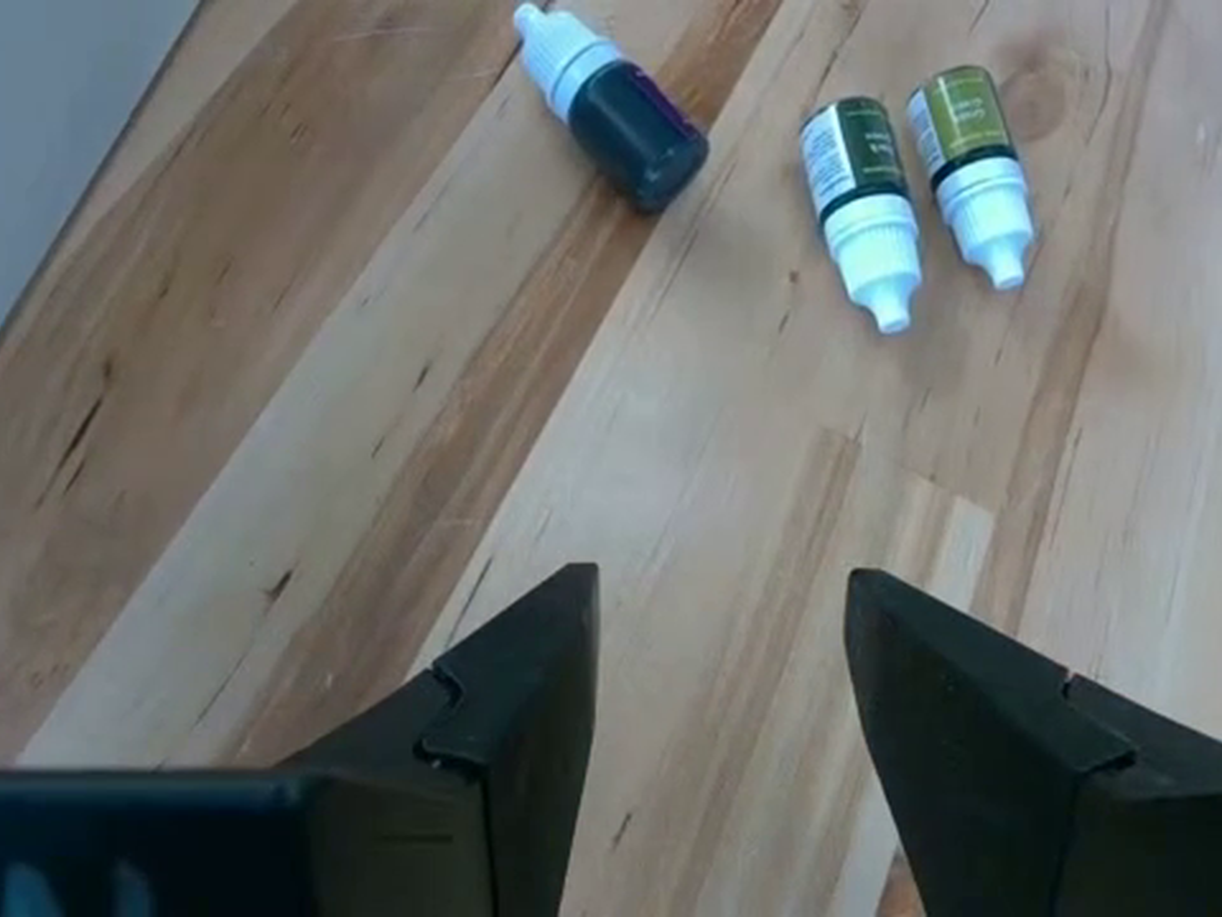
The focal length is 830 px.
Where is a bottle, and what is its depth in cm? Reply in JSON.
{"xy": [642, 141], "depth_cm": 16.2}
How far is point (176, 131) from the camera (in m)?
0.158
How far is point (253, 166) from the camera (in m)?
0.159
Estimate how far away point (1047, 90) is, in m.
0.211
